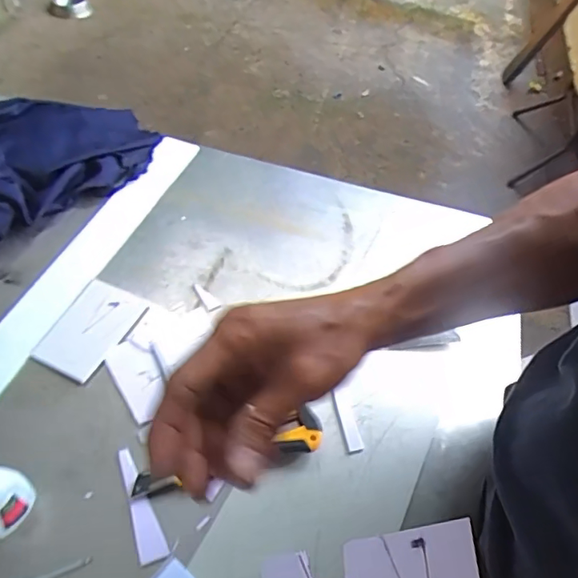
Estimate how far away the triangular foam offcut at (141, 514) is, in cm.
42.5
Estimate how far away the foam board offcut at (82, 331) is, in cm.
52.2
